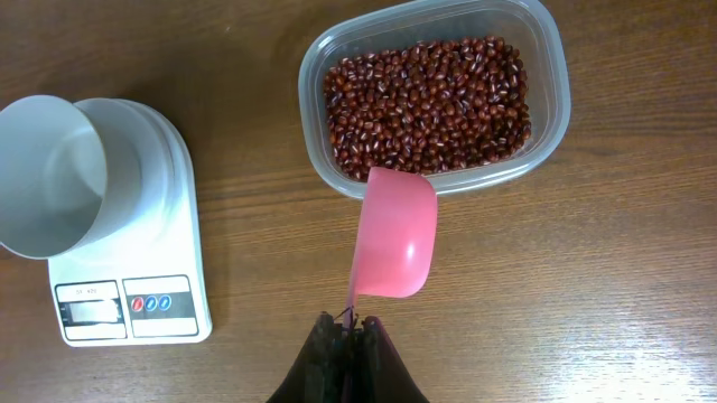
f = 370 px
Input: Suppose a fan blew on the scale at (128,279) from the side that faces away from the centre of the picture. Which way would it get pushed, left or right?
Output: right
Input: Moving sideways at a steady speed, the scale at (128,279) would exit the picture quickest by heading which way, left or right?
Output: left
